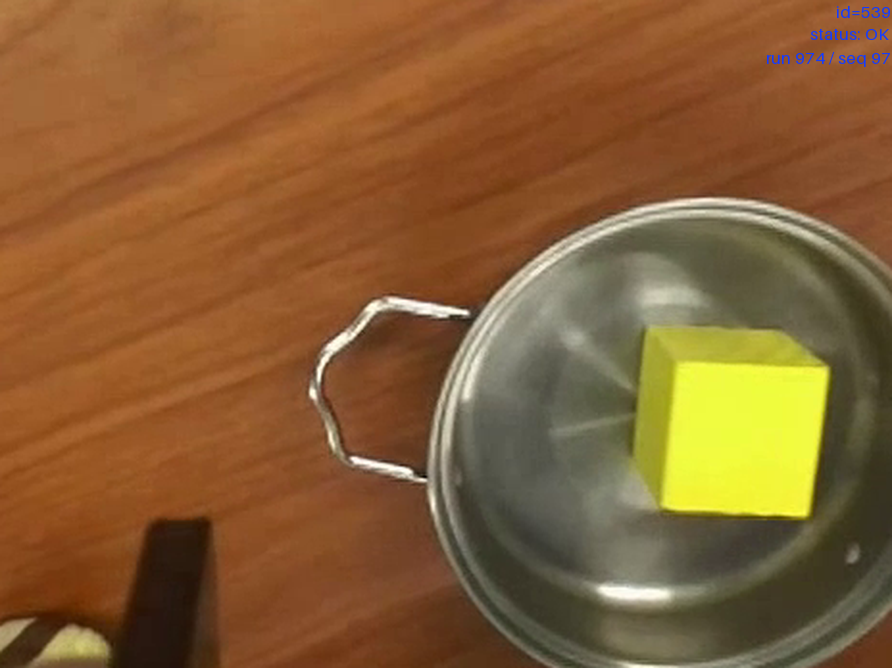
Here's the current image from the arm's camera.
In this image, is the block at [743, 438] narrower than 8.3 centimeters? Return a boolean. true
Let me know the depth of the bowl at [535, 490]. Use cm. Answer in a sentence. The estimated depth of the bowl at [535, 490] from the camera is 30.7 centimeters.
